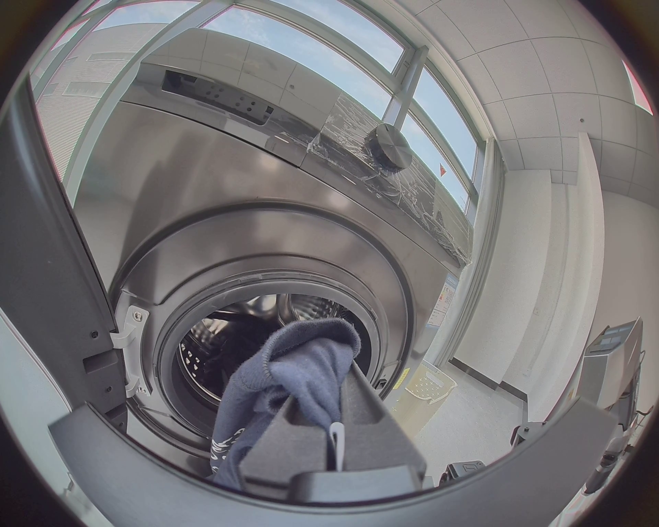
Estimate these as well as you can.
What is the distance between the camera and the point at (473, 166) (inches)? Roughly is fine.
That's 65 inches.
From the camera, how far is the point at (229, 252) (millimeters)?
The depth is 151 millimeters.
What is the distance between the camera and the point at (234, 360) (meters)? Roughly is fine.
Looks like 0.36 meters.
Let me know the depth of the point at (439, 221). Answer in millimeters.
Depth: 238 millimeters.
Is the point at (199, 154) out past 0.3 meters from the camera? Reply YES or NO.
NO
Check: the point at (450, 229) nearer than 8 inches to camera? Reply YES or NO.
NO
